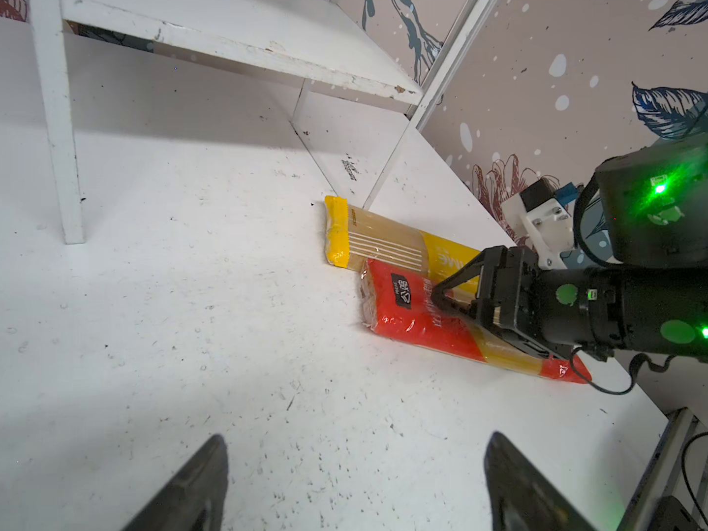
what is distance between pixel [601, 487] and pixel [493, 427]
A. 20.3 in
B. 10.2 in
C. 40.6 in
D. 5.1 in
D
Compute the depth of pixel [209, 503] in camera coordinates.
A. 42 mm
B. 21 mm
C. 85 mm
C
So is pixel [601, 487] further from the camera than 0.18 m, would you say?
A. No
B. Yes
B
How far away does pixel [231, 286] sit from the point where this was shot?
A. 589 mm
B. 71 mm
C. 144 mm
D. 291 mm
D
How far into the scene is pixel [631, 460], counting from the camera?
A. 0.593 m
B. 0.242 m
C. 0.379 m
C
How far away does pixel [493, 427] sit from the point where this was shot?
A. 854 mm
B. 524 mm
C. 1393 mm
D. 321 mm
D
